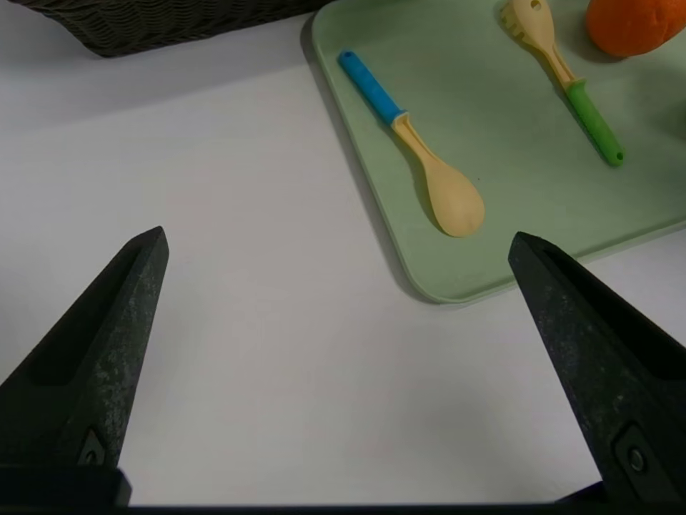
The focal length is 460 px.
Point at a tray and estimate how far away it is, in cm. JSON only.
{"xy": [456, 72], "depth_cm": 38.9}
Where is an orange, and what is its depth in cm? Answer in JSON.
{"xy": [632, 26], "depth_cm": 36.2}
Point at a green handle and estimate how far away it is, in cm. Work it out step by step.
Location: (590, 116)
Opposite edges: (573, 83), (618, 166)
Size in pixels = sqrt((618 - 573)^2 + (166 - 83)^2) = 94 px
Real size ≈ 7.8 cm
Distance from the camera = focal length * real size / size in pixels = 460 * 7.8 / 94 = 38.2 cm
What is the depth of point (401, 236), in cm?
34.2
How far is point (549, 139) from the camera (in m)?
0.378
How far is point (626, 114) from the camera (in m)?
0.391
